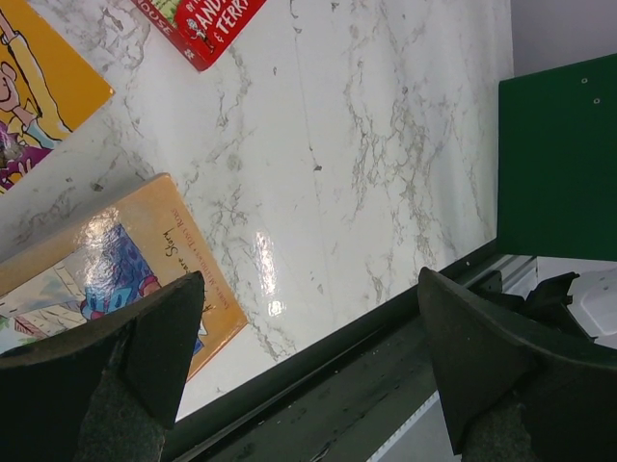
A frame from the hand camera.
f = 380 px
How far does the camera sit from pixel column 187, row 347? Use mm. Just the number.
129

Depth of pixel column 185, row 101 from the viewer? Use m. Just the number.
0.252

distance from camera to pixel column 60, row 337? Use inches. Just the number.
3.3

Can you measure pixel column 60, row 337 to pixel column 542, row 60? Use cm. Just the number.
81.0

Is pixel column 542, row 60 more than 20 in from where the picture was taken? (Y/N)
Y

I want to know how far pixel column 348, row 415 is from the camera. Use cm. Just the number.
37.3

